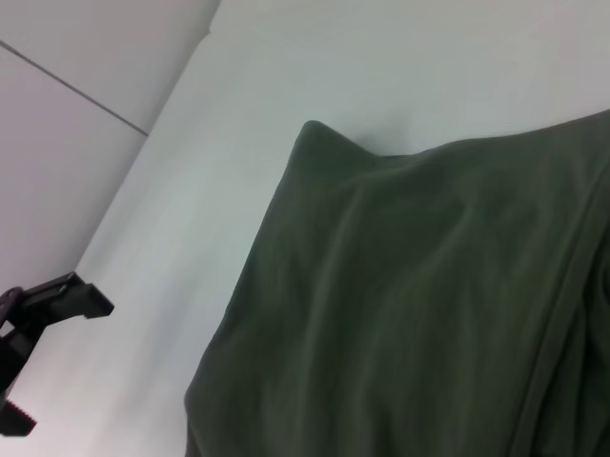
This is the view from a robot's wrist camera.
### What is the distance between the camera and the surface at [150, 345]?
51.7 centimeters

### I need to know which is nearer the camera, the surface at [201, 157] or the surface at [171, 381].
The surface at [171, 381]

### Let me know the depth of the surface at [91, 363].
59.0 centimeters

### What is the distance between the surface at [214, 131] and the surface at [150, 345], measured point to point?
24.2 centimeters

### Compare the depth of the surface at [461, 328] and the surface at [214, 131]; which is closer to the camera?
The surface at [461, 328]

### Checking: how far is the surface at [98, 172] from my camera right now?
77.8 centimeters

